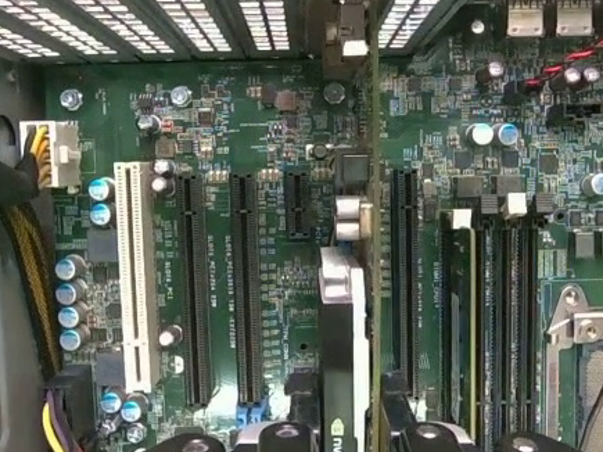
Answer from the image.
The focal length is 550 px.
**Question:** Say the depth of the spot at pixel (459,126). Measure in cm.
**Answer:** 21.0

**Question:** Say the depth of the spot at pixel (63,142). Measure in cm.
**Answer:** 19.7

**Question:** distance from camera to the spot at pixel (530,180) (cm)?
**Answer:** 21.1

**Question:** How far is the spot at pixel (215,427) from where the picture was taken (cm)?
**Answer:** 22.1

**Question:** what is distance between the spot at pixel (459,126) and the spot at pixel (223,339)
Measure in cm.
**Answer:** 12.4

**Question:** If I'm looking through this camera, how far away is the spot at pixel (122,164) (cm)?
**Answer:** 20.0

